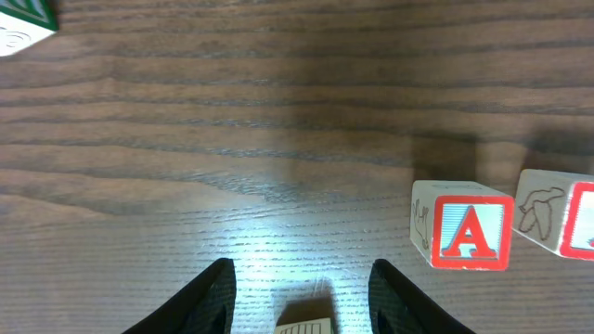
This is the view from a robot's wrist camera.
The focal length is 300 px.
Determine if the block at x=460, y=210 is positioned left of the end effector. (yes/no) no
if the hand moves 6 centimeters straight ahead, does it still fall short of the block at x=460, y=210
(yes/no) no
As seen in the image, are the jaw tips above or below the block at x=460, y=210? below
